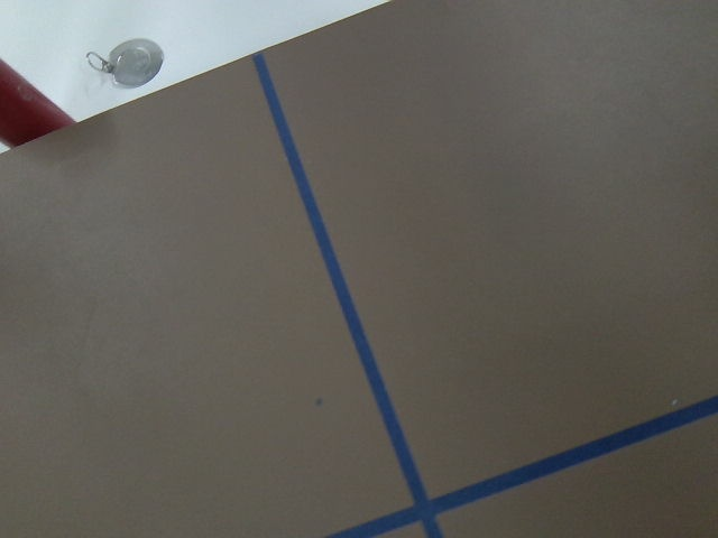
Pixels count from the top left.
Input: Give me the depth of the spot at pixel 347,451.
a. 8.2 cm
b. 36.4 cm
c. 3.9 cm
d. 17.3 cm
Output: b
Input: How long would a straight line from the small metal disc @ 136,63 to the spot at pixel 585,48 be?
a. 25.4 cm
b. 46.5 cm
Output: b
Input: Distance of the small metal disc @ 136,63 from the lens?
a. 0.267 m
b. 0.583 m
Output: b
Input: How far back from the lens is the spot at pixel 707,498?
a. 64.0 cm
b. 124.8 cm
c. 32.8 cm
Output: c
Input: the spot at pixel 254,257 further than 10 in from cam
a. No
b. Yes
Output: b
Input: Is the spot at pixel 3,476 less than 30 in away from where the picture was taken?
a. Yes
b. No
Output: a
